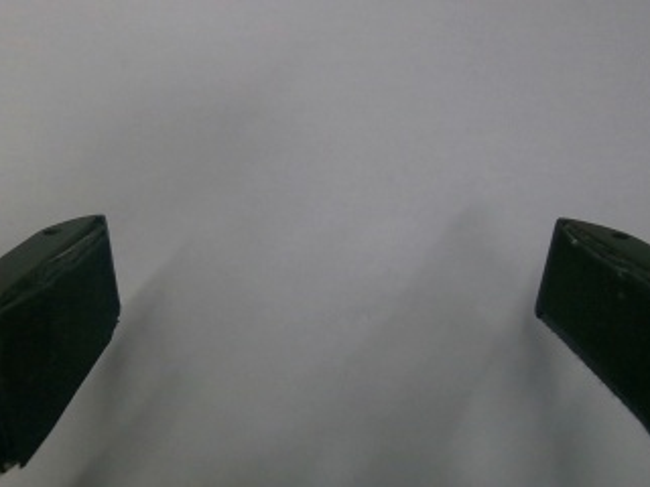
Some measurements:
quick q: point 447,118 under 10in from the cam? Yep.
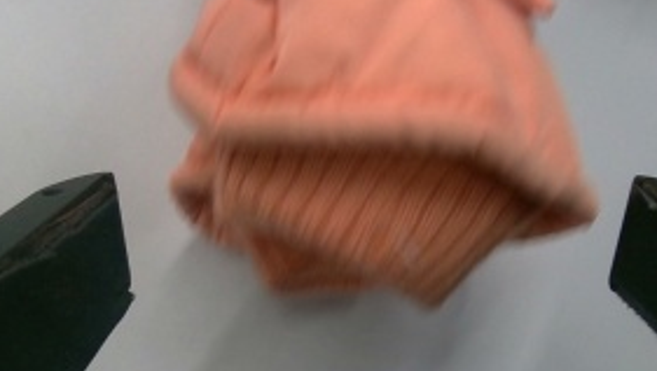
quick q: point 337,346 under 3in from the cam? Nope.
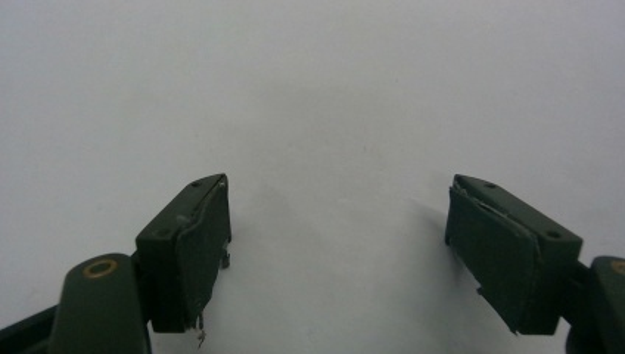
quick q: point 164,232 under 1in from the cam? Nope.
